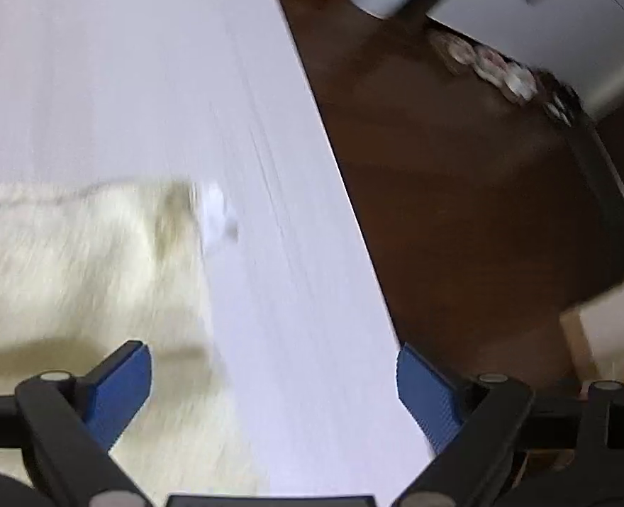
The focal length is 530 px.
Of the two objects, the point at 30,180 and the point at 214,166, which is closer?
the point at 30,180

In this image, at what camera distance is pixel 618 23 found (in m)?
2.153

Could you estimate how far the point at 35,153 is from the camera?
0.184 metres

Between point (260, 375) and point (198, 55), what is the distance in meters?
0.168

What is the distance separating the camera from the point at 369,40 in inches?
69.09

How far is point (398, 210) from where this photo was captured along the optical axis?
55.04 inches

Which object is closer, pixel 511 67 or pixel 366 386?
pixel 366 386

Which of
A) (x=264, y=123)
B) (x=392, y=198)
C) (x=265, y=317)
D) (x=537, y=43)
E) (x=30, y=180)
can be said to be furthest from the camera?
(x=537, y=43)

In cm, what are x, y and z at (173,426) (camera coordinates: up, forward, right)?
(-6.0, 17.2, -4.7)

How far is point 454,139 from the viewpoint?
1772 millimetres

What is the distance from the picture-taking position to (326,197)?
10.57 inches

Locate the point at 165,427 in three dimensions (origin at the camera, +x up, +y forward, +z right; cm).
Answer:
(-6.0, 17.0, -4.9)

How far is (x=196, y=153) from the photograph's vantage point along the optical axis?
232mm

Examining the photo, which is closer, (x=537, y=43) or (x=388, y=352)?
(x=388, y=352)

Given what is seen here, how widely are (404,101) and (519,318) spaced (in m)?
0.795

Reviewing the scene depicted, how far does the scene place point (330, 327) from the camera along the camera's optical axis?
23.3cm

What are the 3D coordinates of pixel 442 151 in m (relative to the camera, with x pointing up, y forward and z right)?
(0.332, 1.686, 0.434)

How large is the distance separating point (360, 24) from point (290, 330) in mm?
1786

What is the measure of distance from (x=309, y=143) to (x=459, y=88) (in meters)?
1.921

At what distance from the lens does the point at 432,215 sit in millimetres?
1481

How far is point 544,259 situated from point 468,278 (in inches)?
20.75

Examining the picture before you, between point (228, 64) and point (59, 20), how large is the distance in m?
0.095

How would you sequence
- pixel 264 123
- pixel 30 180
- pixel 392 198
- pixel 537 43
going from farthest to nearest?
pixel 537 43 → pixel 392 198 → pixel 264 123 → pixel 30 180
